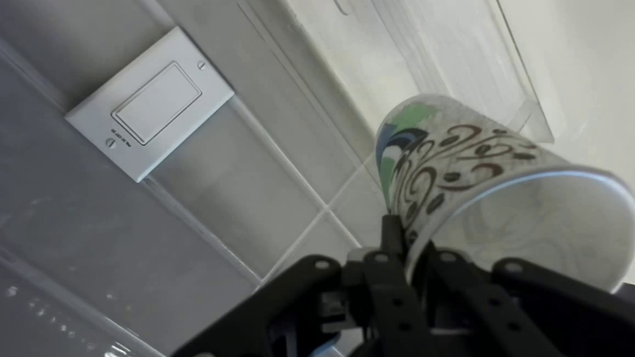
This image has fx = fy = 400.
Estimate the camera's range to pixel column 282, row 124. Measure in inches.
Roughly 15.7 in.

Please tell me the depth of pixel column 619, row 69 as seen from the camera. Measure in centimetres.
Roughly 33.9 cm.

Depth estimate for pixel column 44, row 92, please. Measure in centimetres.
Roughly 29.7 cm.

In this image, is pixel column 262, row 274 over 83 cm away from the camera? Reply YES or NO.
NO.

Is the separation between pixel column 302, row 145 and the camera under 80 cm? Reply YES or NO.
YES.

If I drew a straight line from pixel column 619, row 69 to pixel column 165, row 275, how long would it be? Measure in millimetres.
Roughly 429 mm.

